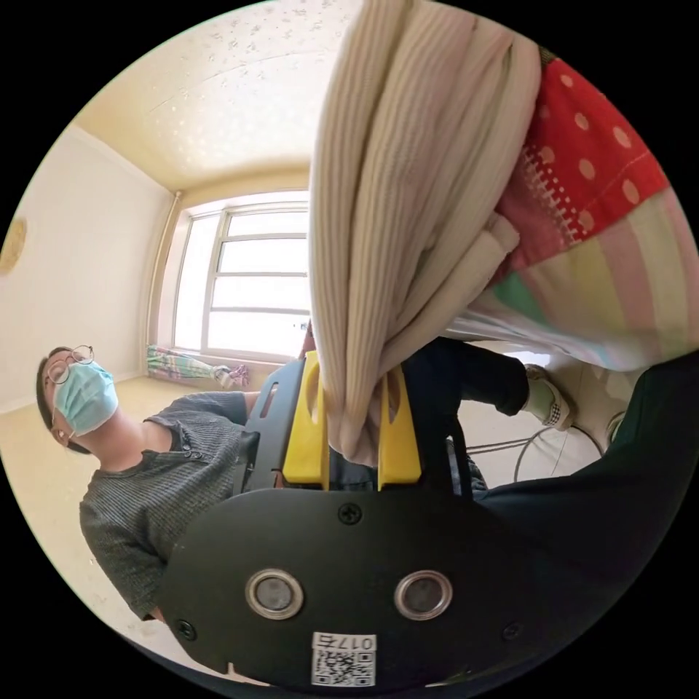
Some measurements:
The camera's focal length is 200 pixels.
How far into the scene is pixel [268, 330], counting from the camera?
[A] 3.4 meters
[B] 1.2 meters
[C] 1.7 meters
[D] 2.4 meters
D
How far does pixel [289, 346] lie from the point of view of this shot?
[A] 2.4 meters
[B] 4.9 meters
A
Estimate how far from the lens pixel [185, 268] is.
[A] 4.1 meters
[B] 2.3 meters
B
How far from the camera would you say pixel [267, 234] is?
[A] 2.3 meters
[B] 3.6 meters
A
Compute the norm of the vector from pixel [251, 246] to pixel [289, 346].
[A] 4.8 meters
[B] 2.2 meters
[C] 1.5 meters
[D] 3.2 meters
C
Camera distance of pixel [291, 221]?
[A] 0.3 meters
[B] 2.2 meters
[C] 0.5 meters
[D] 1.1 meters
B
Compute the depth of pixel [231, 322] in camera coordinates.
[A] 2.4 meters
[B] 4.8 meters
A
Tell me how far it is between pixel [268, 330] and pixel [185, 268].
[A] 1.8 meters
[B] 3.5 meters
A
